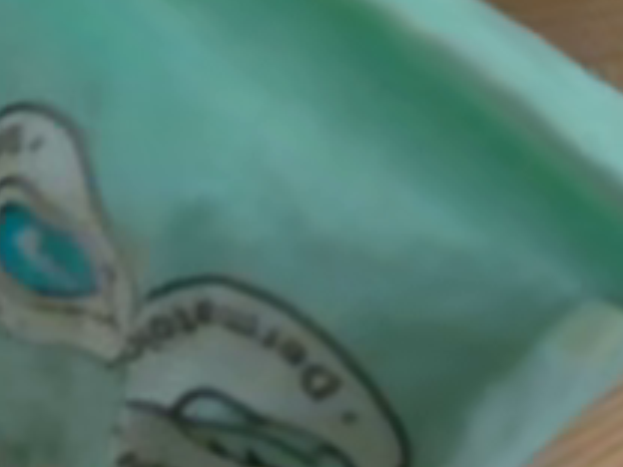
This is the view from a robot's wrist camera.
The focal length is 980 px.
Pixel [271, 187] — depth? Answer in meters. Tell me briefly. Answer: The distance between the lens and pixel [271, 187] is 0.077 meters.
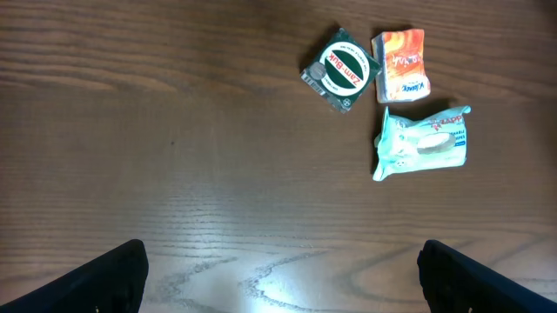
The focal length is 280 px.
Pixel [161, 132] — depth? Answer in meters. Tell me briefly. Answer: The distance between the lens and pixel [161, 132] is 0.296 meters.
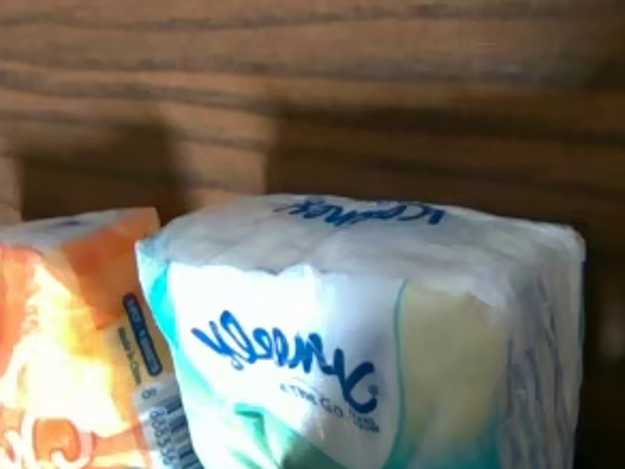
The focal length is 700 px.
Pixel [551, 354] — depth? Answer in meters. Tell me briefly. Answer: The distance between the lens and pixel [551, 354] is 0.069 meters.
